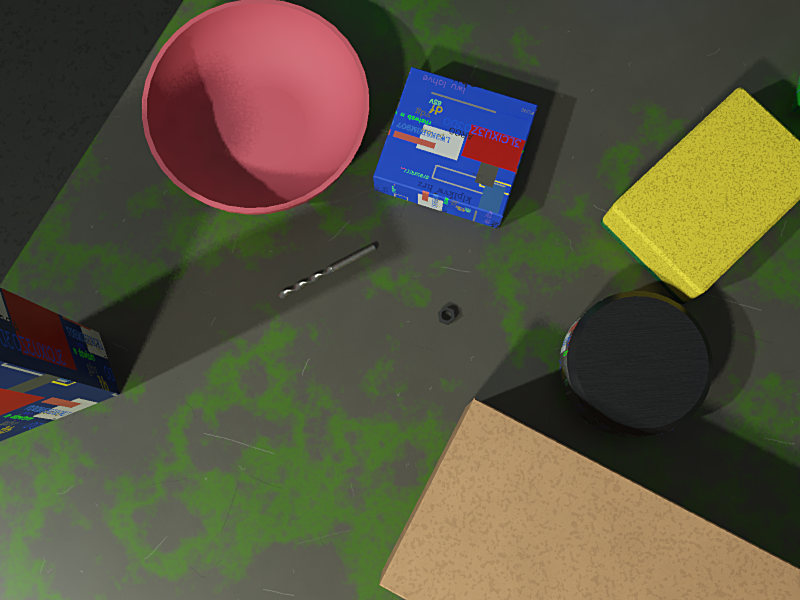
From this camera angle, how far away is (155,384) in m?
0.55

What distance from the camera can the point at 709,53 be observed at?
59.4 cm

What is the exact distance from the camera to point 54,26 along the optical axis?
143.9 centimetres

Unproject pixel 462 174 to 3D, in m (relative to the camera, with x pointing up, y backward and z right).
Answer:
(0.077, -0.549, 0.038)

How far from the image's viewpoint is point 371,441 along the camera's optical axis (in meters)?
0.55

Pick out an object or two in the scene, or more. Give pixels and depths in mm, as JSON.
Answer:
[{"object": "box", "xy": [454, 147], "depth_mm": 552}, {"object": "bowl", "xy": [255, 106], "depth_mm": 583}]

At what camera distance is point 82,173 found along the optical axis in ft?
1.90

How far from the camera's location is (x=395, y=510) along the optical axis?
0.54 m

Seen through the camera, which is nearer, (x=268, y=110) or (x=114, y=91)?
(x=268, y=110)

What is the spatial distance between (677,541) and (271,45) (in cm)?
38.6

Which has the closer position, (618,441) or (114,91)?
(618,441)

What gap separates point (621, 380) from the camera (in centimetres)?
51.8

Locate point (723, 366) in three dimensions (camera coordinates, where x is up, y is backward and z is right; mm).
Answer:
(-41, -554, 200)

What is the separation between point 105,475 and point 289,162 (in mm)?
224

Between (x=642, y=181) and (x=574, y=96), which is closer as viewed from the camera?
(x=642, y=181)

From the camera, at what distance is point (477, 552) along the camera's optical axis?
0.47 meters

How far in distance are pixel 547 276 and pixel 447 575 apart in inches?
7.83

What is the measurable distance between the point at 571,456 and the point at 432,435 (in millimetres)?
101
